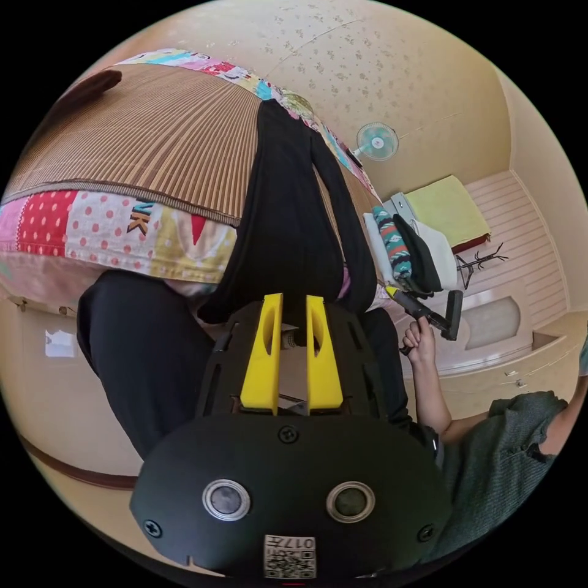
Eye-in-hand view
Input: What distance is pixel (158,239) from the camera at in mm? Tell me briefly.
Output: The z-distance from the camera to pixel (158,239) is 200 mm.
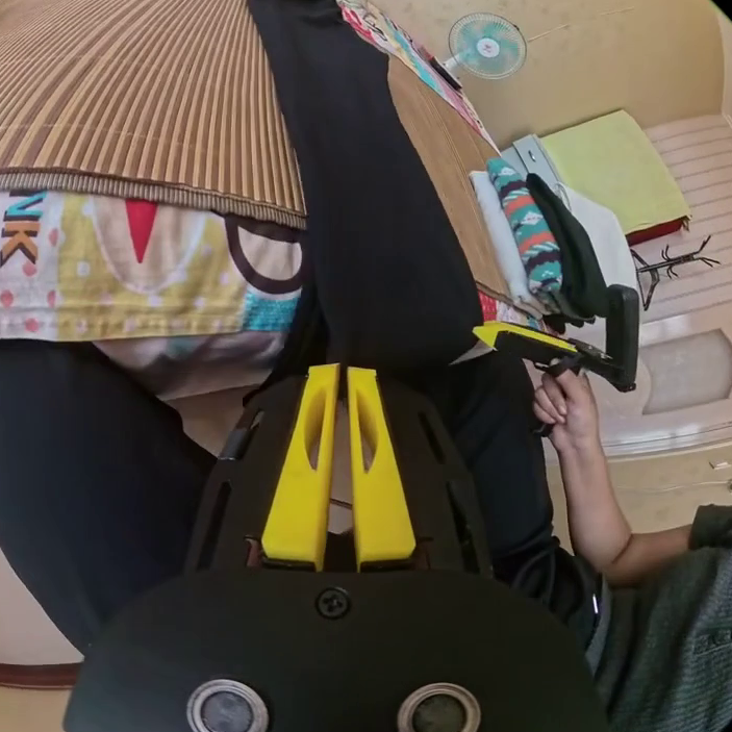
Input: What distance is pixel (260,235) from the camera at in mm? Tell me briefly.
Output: The z-distance from the camera to pixel (260,235) is 241 mm.
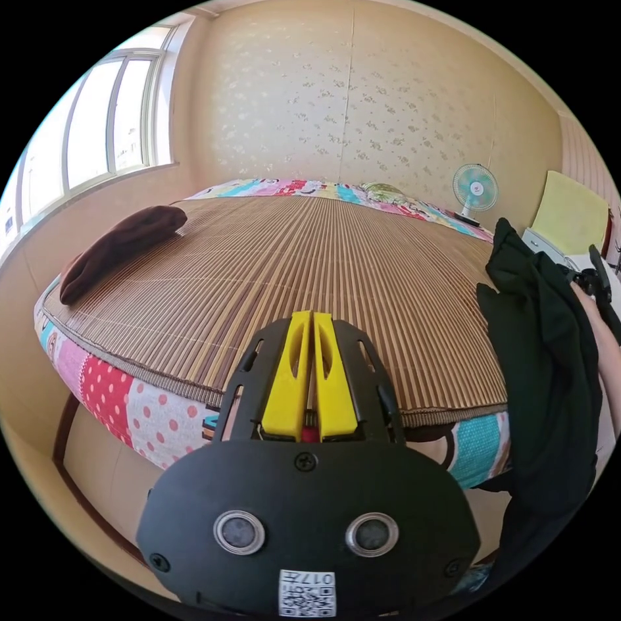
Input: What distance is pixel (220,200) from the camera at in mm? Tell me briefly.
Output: The z-distance from the camera to pixel (220,200) is 884 mm.
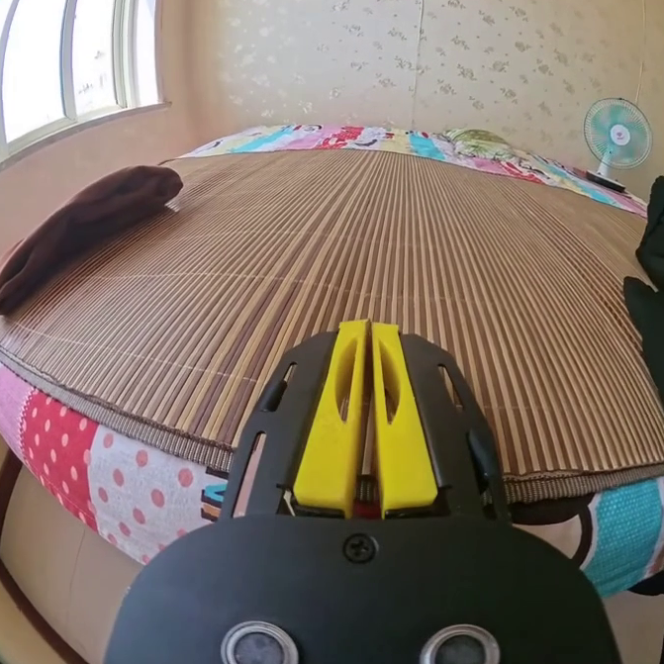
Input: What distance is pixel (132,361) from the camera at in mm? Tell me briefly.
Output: The z-distance from the camera to pixel (132,361) is 226 mm.
